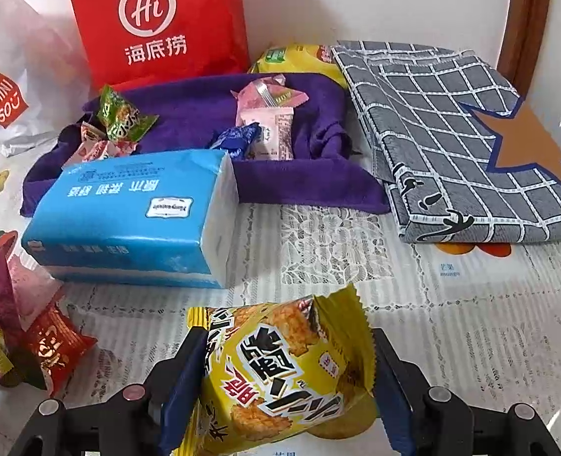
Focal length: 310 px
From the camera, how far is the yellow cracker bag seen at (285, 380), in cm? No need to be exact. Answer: 8 centimetres
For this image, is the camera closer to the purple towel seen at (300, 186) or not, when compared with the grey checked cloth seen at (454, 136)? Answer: yes
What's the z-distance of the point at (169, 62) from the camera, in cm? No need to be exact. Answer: 36 centimetres
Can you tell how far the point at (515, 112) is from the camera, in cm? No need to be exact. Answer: 29 centimetres
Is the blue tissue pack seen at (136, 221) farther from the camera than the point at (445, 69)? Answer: no
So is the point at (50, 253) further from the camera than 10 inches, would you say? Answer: no
